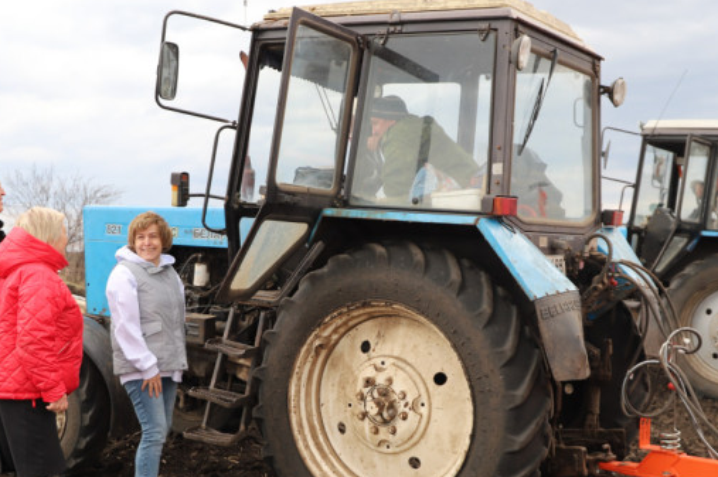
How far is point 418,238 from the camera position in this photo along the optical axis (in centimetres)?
401

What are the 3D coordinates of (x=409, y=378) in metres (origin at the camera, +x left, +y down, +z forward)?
(-0.22, 0.61, 3.81)

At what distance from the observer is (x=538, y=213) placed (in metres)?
4.21

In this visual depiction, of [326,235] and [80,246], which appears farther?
[80,246]

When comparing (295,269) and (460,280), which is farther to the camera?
(295,269)

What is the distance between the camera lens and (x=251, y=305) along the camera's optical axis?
4.35 m

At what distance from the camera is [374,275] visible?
3.77 m

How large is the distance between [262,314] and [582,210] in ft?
5.73

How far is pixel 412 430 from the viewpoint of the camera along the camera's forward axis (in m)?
3.80

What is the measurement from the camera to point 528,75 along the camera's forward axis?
13.4ft

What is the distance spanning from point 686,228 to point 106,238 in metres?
5.62

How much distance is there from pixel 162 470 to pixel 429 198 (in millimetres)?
2347

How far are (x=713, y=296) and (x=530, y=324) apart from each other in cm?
531

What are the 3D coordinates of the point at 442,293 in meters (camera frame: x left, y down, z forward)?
(-0.34, 0.23, 3.60)

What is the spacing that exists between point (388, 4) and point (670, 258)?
18.1ft

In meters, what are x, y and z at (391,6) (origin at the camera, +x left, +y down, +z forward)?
(-0.15, -1.07, 4.11)

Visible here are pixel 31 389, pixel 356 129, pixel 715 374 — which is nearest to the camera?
pixel 31 389

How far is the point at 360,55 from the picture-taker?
4.12 metres

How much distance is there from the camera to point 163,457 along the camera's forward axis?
5.20 m

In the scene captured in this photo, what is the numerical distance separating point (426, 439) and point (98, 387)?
1.96 m

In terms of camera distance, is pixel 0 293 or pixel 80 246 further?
pixel 80 246

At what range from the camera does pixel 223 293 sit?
4.32 metres

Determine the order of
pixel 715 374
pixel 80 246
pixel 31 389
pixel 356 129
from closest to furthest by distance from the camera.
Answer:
pixel 31 389 → pixel 356 129 → pixel 715 374 → pixel 80 246
